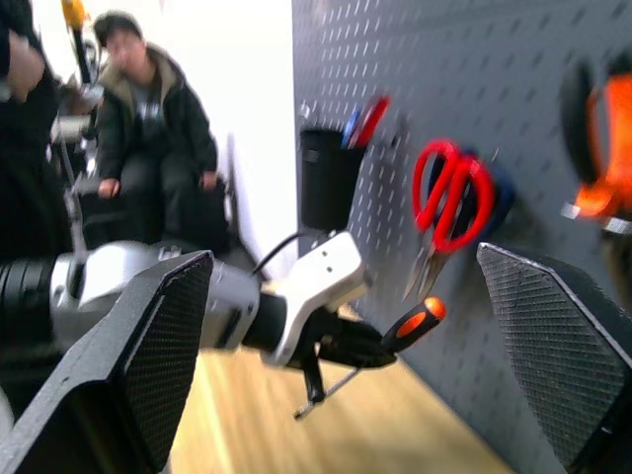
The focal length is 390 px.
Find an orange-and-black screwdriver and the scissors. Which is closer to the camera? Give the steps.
Orange-and-black screwdriver: pixel (402, 340), depth ≈ 34.2 cm
Scissors: pixel (461, 178), depth ≈ 30.9 cm
Compare the depths: 30.9 < 34.2
Answer: scissors
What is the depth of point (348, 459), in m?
0.386
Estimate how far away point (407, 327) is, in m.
0.339
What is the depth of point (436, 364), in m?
0.470
